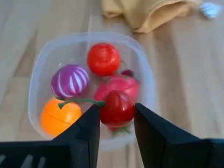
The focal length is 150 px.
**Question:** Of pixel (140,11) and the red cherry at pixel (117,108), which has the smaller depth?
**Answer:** The red cherry at pixel (117,108), I think.

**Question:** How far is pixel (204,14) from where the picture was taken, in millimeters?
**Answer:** 343 millimeters from the camera.

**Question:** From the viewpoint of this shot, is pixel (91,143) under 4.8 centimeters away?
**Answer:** No.

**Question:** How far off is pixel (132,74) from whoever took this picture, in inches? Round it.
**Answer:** About 10 inches from the camera.

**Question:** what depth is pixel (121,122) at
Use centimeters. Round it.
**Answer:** 10 centimeters.

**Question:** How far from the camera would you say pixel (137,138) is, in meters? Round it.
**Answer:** Roughly 0.09 meters.

